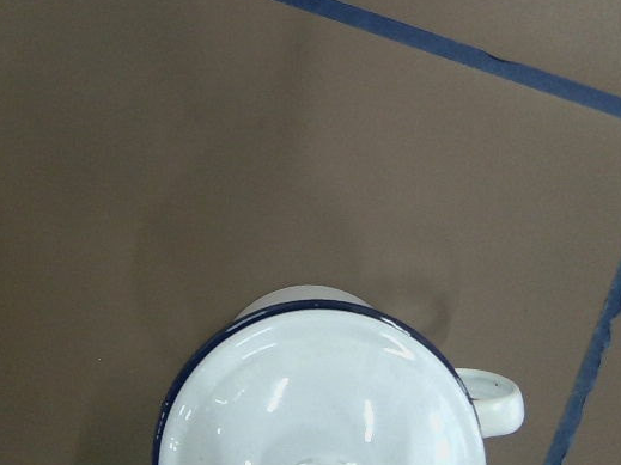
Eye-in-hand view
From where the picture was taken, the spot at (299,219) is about 0.28 metres away.
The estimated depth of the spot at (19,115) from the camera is 0.28 metres.
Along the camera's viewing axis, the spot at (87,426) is 0.28 metres out.
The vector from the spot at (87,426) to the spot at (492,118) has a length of 0.26 metres.
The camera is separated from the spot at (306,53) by 0.28 metres.
